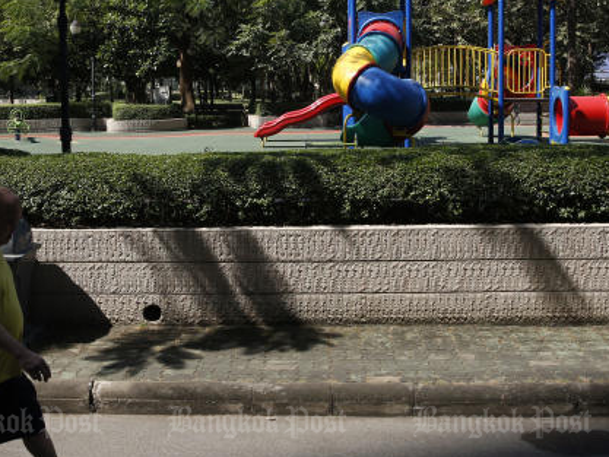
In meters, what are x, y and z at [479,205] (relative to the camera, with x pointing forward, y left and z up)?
(7.62, -1.47, 0.20)

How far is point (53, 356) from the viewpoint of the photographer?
6632 mm

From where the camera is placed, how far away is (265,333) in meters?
7.27

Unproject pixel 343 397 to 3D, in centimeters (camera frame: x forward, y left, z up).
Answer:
(595, -26, -112)

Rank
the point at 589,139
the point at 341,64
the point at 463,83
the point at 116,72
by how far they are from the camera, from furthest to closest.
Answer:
the point at 116,72 → the point at 589,139 → the point at 463,83 → the point at 341,64

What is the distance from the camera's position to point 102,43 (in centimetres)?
3804

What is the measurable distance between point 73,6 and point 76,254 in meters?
24.4

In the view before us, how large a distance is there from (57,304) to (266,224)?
1901 millimetres

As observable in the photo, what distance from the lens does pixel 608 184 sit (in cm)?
770

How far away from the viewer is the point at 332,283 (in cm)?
746

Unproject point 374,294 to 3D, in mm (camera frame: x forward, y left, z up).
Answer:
(7471, -576, -544)

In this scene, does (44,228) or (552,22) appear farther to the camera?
(552,22)

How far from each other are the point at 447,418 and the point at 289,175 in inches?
103

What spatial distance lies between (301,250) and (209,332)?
101 cm

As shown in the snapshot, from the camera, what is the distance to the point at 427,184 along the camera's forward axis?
25.1 feet

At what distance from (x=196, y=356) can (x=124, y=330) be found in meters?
0.96

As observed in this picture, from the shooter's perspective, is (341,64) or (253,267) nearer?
(253,267)

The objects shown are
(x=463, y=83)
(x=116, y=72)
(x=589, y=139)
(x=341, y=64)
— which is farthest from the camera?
(x=116, y=72)

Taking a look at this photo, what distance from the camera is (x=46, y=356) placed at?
21.7 feet

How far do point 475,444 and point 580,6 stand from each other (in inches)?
1666

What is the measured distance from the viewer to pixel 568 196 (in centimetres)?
770

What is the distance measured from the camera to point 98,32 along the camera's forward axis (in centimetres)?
3799

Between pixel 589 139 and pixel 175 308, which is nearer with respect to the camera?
pixel 175 308
